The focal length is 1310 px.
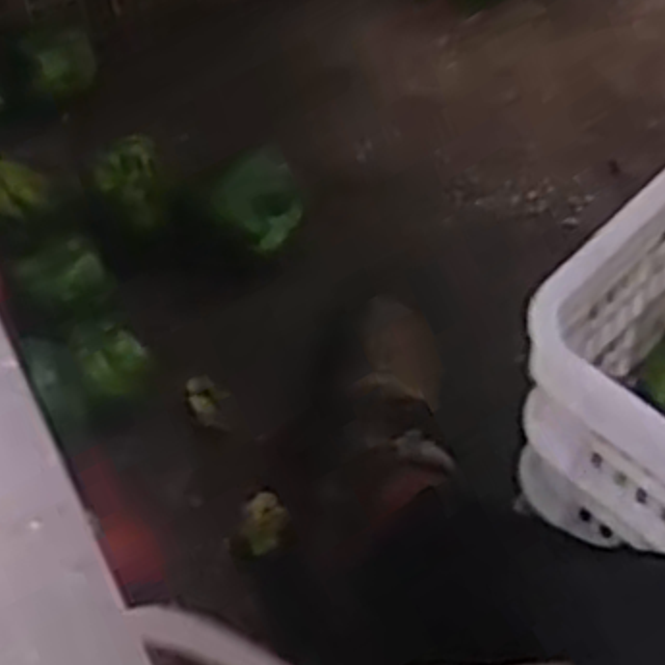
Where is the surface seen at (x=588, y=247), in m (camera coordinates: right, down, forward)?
(0.148, -0.049, 0.762)

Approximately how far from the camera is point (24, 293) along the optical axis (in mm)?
1061

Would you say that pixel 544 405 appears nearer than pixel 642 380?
Yes

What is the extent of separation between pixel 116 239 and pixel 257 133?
368mm

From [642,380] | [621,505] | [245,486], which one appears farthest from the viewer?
[245,486]

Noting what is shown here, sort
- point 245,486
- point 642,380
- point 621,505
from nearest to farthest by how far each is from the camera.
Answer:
point 621,505, point 642,380, point 245,486

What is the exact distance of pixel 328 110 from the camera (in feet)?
4.002

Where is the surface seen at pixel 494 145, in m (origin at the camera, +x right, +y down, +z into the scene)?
(0.153, -0.177, 1.242)

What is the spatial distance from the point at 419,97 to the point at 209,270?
0.845ft

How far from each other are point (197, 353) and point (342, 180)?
9.00 inches

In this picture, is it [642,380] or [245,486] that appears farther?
[245,486]

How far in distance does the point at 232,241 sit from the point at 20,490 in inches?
22.33

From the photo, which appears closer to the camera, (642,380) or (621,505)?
(621,505)

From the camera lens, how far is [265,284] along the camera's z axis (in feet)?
3.719

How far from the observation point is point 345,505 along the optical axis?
923 millimetres

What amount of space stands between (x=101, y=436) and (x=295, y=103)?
584mm

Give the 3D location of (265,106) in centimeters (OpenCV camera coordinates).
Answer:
(-7.4, -24.5, 141.2)

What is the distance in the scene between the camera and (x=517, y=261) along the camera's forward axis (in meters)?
1.152

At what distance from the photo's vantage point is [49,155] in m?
1.153

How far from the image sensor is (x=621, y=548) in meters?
0.848

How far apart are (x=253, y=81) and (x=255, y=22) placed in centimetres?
6.8

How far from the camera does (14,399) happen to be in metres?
0.610

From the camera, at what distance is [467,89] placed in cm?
126.7
